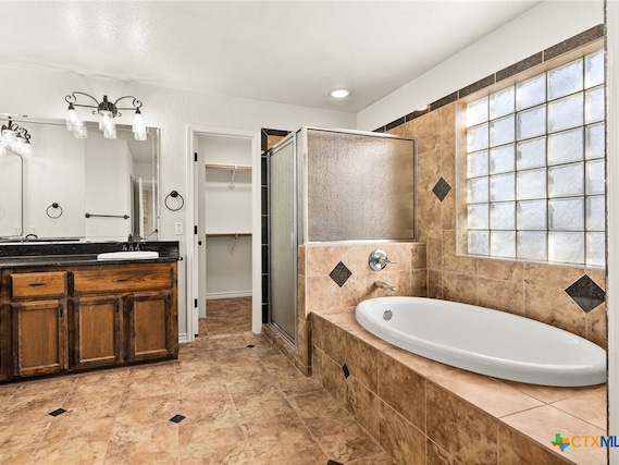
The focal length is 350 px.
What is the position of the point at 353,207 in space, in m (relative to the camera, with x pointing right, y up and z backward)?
(0.35, 0.20, -2.80)

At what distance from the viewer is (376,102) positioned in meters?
3.59

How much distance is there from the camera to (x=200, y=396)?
2.19 meters

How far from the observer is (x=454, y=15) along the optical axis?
84.8 inches

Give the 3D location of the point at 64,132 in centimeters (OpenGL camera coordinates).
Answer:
(-207, 85, -284)

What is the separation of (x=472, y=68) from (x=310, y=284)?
1.93m

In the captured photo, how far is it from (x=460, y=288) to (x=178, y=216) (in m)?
2.48

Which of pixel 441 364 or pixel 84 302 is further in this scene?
pixel 84 302

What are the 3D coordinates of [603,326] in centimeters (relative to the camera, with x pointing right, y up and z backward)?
(148, -47, -181)

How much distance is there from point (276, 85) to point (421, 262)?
202 cm

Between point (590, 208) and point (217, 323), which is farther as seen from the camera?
point (217, 323)

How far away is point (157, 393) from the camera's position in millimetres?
2223

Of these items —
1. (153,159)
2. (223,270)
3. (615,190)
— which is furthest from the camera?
(223,270)

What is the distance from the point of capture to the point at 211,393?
2239 millimetres

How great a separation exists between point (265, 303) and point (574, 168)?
2694 millimetres

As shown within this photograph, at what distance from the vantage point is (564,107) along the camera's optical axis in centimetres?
209

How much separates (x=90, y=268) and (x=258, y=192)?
5.34 feet

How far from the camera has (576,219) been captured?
6.69 ft

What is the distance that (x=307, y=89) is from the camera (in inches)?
128

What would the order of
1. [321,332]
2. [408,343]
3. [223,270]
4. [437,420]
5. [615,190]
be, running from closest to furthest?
1. [615,190]
2. [437,420]
3. [408,343]
4. [321,332]
5. [223,270]

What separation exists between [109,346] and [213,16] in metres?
2.40

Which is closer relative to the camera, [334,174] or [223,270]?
[334,174]

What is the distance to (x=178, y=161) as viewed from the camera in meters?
3.19
